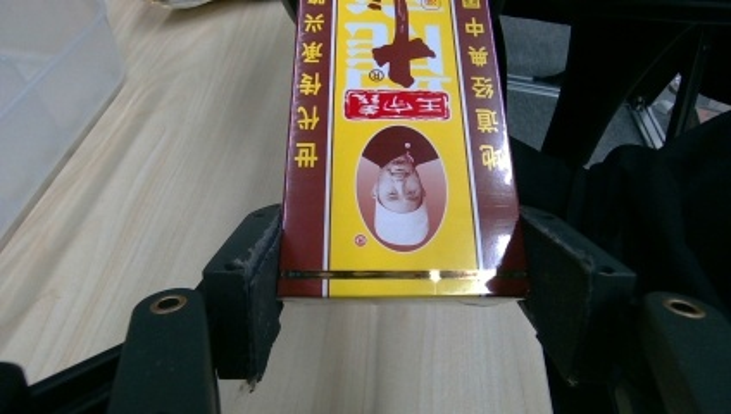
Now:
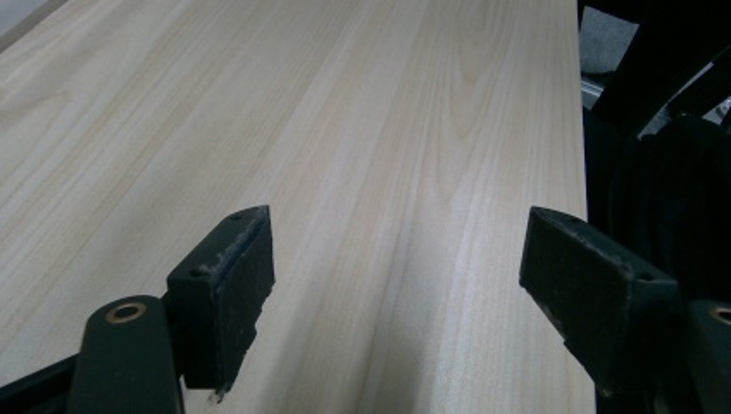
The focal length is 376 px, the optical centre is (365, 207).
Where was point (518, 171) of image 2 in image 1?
hidden
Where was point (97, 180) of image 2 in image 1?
hidden
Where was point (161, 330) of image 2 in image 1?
on the gripper
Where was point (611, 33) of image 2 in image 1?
[555, 34]
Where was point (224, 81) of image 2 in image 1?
[193, 240]
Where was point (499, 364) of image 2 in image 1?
out of view
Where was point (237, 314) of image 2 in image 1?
on the gripper
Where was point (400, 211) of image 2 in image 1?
[369, 331]
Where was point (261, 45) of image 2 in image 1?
[220, 194]
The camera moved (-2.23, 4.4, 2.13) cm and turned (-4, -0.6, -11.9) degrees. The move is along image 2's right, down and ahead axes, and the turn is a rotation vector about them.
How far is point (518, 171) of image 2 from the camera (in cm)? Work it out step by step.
Same point in image 1: hidden, so can't triangulate
Estimated depth ≈ 18.4 cm
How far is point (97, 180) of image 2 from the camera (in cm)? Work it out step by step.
Same point in image 1: hidden, so can't triangulate
Estimated depth ≈ 14.0 cm
